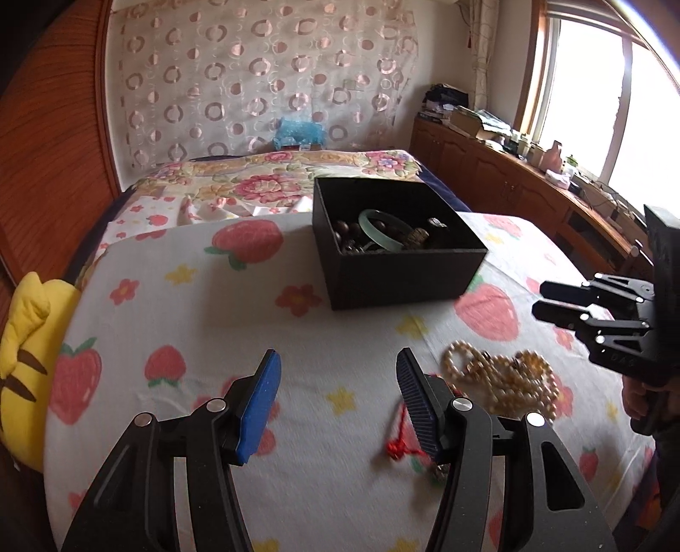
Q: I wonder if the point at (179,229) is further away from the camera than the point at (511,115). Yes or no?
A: No.
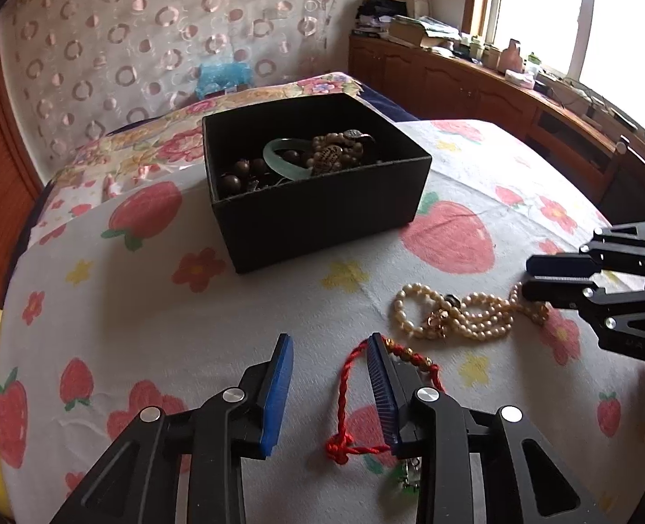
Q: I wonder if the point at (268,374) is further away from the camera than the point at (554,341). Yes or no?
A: No.
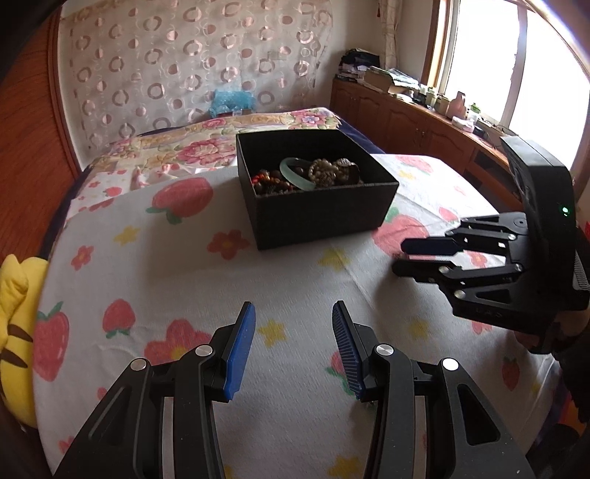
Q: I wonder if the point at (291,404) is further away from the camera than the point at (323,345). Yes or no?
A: No.
